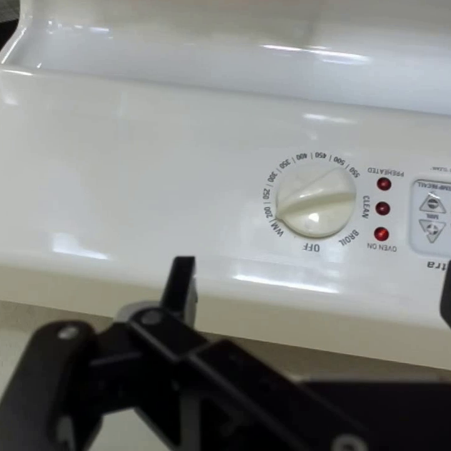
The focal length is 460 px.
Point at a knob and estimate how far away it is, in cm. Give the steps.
Position in the image: (316, 196)
Opposite edges: (277, 194), (353, 207)
Apparent span = √((353 - 277)² + (207 - 194)²) = 77 px
True span ≈ 5.1 cm
Distance from the camera = focal length · true span / apparent span = 460 · 5.1 / 77 = 30.5 cm
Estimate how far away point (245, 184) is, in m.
0.316
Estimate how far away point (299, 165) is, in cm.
31.8
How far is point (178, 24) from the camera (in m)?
0.456
